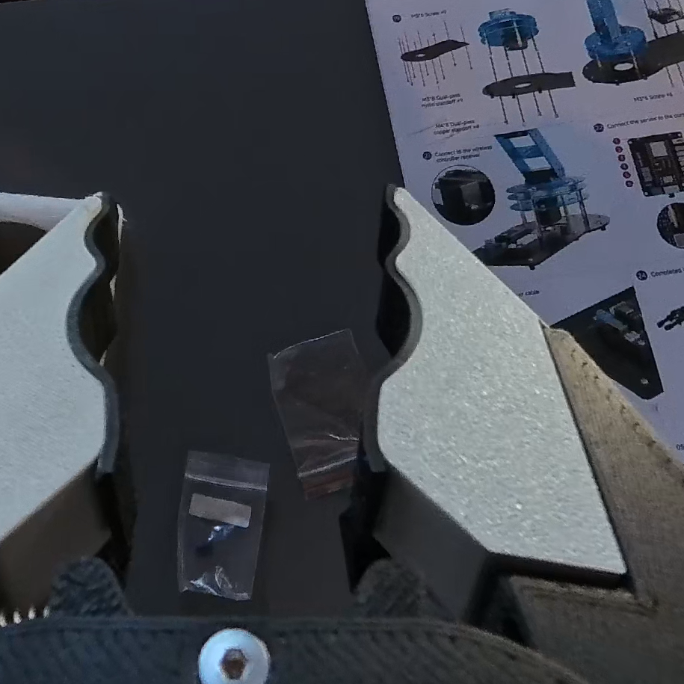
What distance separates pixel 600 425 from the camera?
0.084 metres

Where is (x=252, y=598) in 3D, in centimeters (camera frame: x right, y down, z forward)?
(-4.7, 11.6, 30.3)

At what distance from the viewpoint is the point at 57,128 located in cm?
30.2

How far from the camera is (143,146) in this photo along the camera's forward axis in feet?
1.019

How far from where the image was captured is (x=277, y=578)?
30.6 centimetres

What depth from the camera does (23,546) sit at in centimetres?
6.4

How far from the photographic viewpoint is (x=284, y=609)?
1.000 feet

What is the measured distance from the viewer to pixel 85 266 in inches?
3.88

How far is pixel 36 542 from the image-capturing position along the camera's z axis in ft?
0.215

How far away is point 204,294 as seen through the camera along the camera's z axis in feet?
1.019
